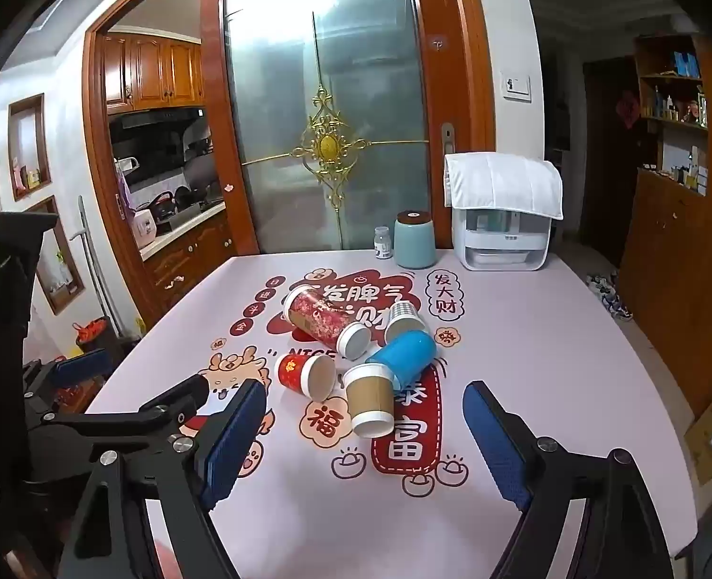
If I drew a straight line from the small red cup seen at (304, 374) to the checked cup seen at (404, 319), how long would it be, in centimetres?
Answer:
18.4 cm
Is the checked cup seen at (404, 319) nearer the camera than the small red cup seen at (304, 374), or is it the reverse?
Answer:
The small red cup
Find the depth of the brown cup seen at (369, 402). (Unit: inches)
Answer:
13.7 in
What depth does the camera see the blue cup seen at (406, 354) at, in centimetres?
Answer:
41.7 cm
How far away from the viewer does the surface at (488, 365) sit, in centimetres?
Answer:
44.5 cm
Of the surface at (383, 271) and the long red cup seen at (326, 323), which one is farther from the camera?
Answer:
The surface at (383, 271)
